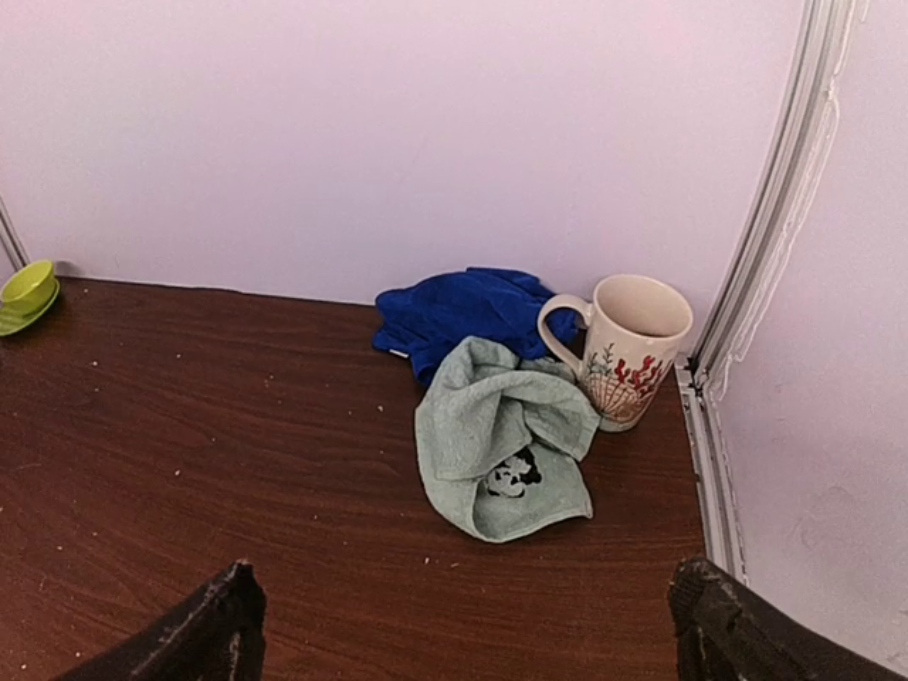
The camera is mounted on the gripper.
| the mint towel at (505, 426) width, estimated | 167 millimetres. |
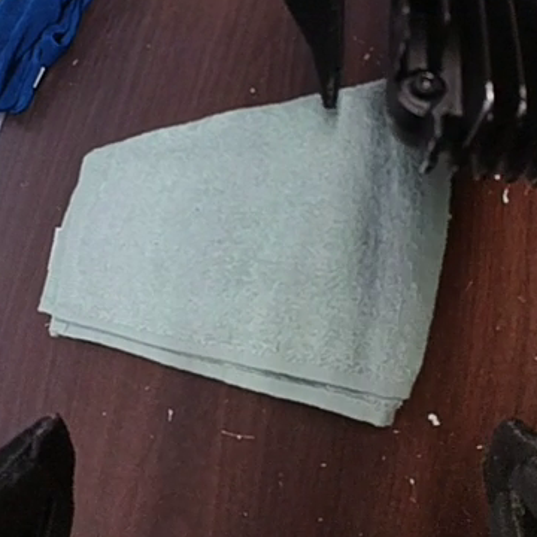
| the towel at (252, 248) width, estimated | 128 millimetres. |
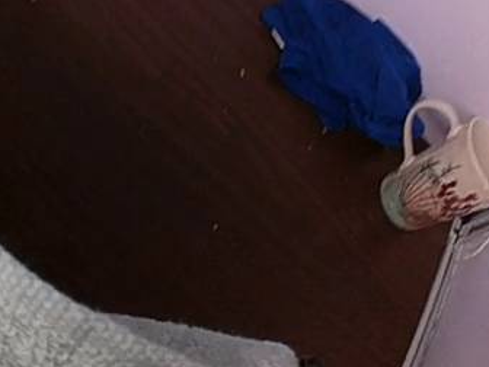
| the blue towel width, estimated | 127 millimetres. |
